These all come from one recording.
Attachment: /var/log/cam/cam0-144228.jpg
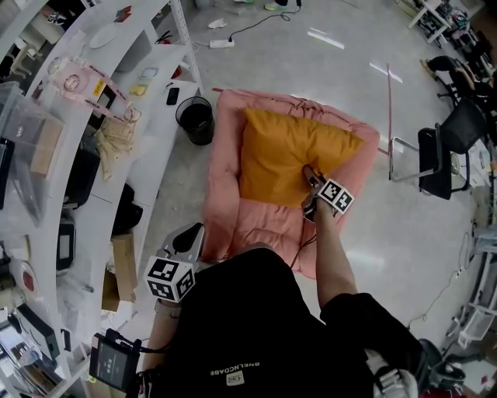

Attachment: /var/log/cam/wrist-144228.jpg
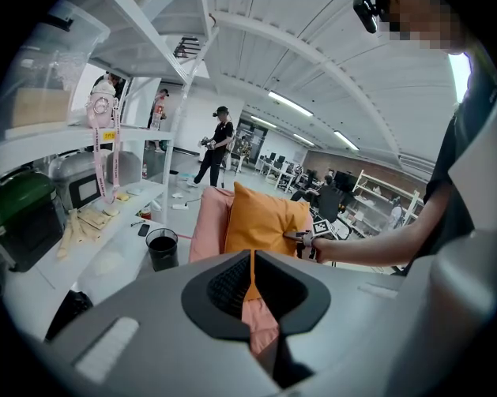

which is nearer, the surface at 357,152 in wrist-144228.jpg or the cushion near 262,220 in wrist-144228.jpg Looks like the cushion near 262,220 in wrist-144228.jpg.
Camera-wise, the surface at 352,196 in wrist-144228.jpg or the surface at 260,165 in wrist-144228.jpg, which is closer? The surface at 352,196 in wrist-144228.jpg is in front.
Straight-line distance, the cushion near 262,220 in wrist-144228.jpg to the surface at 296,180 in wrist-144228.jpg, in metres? roughly 4.70 meters
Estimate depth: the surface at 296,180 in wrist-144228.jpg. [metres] Estimated at 4.66 meters.
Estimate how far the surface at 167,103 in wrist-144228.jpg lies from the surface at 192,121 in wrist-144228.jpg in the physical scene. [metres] It comes to 1.16 meters.
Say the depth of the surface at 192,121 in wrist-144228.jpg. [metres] 3.56 meters.
